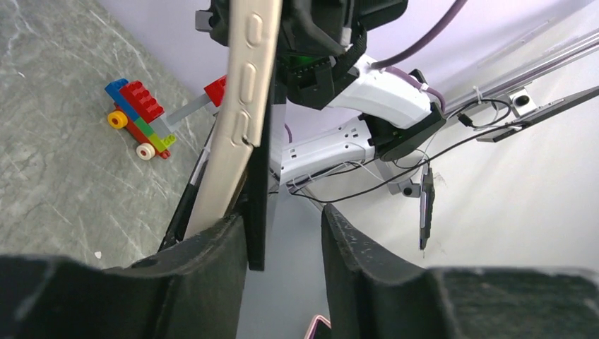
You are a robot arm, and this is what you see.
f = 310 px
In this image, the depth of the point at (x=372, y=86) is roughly 13 in.
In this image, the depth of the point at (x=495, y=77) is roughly 30 in.
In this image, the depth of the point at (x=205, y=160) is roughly 25 in.
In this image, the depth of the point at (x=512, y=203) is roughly 48 in.
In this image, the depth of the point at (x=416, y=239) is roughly 55 in.
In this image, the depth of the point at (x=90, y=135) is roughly 18 in.
